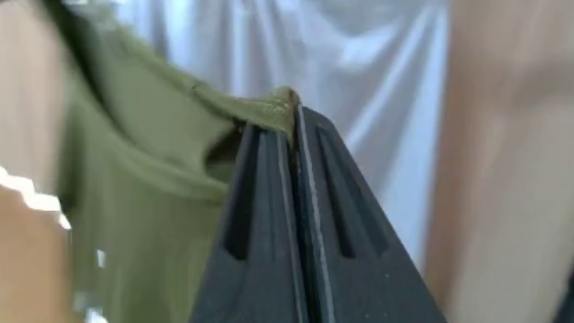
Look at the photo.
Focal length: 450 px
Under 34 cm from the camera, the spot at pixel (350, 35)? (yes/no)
No.
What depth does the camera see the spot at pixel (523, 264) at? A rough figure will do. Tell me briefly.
70 cm or so.
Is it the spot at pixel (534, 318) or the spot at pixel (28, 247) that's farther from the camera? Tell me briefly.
the spot at pixel (28, 247)
